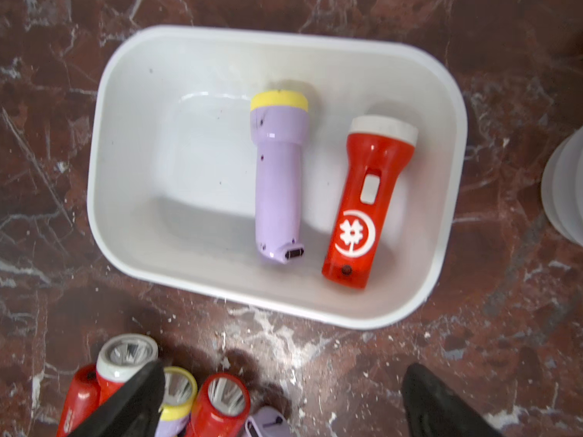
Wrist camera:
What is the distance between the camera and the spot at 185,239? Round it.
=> about 10 in
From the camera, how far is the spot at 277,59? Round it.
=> about 7 in
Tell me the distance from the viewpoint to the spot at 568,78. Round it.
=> about 8 in
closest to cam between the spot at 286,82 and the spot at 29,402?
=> the spot at 286,82
